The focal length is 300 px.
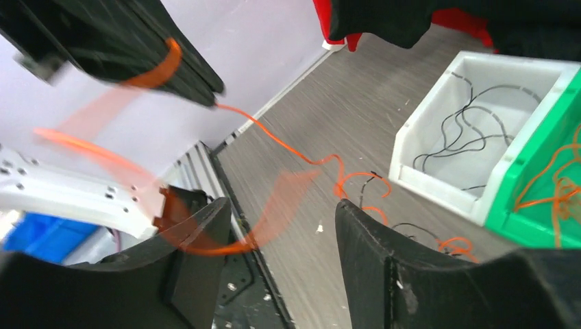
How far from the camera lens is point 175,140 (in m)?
0.71

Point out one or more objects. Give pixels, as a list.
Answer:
- blurred orange cable [288,148]

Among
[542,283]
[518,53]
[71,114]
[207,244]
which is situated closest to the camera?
[542,283]

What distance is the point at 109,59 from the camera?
6.36 inches

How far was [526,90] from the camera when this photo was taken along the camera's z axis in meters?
0.34

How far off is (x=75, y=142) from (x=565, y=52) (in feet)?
2.67

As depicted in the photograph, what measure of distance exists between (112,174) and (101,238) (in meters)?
0.19

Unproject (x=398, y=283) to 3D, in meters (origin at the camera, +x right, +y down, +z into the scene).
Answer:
(0.025, 0.026, 0.067)

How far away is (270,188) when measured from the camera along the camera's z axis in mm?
535

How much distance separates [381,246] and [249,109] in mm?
691

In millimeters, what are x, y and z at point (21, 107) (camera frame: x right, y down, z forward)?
(-483, -110, 533)

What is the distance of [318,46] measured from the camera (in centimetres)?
69.9

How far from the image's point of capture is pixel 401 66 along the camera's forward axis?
0.52 meters

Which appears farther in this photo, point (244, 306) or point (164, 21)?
point (244, 306)

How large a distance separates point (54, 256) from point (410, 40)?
0.95 metres

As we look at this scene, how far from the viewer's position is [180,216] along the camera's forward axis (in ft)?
1.36

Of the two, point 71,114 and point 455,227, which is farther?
point 71,114

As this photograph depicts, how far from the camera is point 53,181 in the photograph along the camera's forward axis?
339 millimetres
